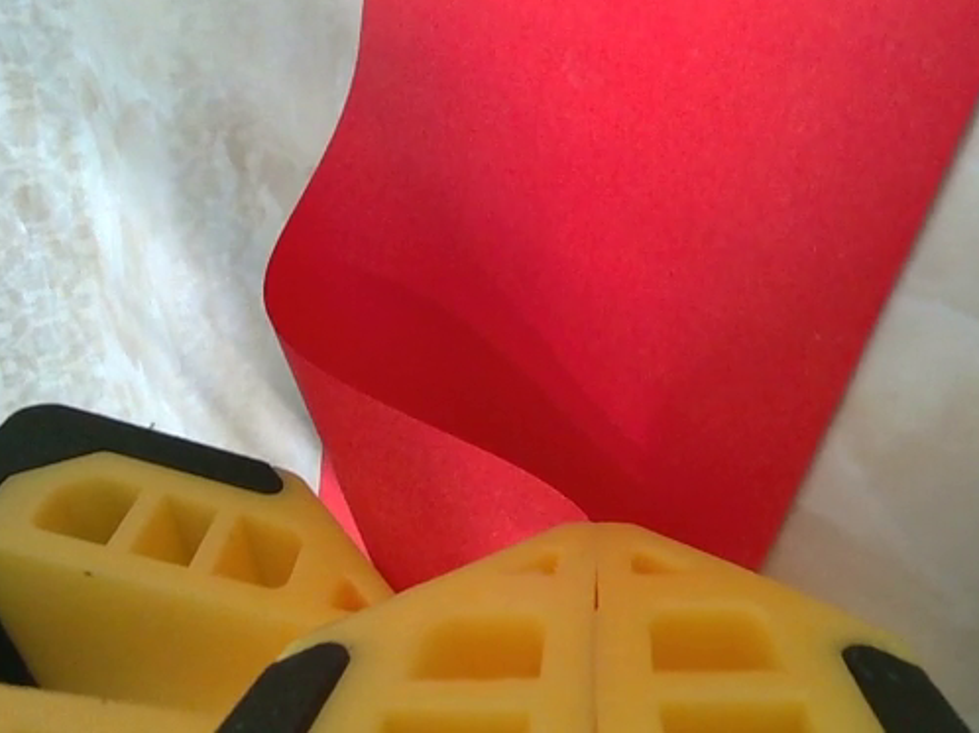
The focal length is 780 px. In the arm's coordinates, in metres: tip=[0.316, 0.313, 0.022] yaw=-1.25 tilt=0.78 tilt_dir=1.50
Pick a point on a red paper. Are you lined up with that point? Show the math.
Red paper: at (685, 36)
Where the gripper would land, going straight down: (655, 528)
Gap right in the picture ≈ 0.006 m
Gap up in the picture ≈ 0.061 m
Picture right, in the arm's axes = (cos(yaw), sin(yaw)) = (cos(-1.25), sin(-1.25)) = (0.315, -0.949)
Picture up, in the arm's axes = (-sin(yaw), cos(yaw)) = (0.949, 0.315)
Move = gap right × picture right + gap up × picture up = 0.006 × (0.315, -0.949) + 0.061 × (0.949, 0.315) = (0.060, 0.014) m
Target = tip + move = (0.316, 0.313) + (0.060, 0.014) = (0.376, 0.327) m
Length of the move = √(0.060² + 0.014²) = 0.062 m
Lined up (within 0.02 m)? 0.062 ≥ 0.02, so no
